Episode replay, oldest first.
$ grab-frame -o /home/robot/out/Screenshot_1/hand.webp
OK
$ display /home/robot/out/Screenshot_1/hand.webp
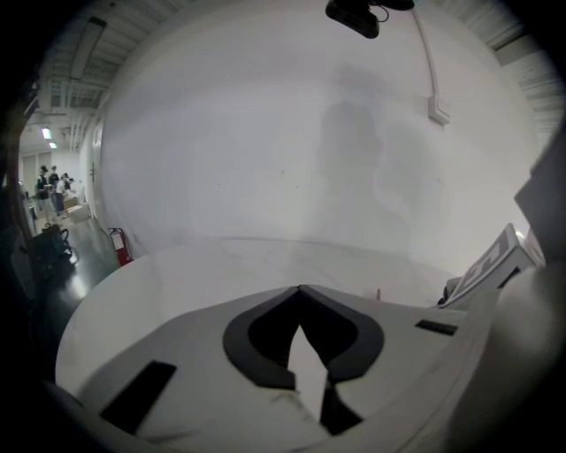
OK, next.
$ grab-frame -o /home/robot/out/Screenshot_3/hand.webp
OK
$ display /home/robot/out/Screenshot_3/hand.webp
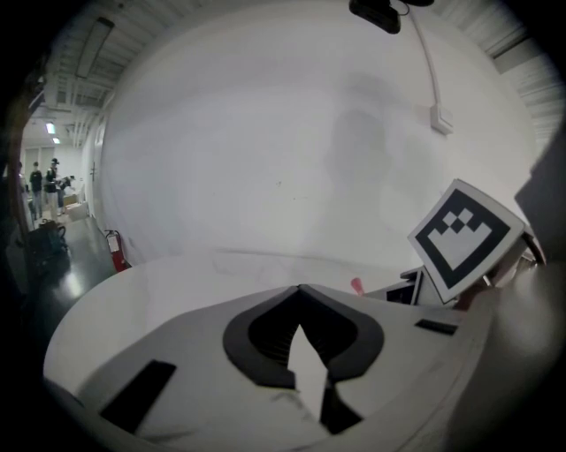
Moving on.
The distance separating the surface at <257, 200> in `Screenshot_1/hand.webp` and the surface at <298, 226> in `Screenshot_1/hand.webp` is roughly 15.9 centimetres.
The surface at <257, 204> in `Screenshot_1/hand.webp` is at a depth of 43.1 centimetres.
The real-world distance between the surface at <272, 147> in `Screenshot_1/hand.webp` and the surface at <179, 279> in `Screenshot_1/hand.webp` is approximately 40.9 centimetres.
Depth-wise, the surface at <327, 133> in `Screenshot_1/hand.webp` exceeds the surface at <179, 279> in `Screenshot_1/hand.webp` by 14.3 centimetres.
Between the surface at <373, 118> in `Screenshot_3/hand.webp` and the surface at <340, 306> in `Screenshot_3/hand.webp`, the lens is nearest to the surface at <340, 306> in `Screenshot_3/hand.webp`.
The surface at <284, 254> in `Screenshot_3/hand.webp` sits 41.8 centimetres from the camera.
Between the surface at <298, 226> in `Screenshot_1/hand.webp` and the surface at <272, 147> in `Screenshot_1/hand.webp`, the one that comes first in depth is the surface at <272, 147> in `Screenshot_1/hand.webp`.
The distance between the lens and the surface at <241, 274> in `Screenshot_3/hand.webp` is 28.3 centimetres.
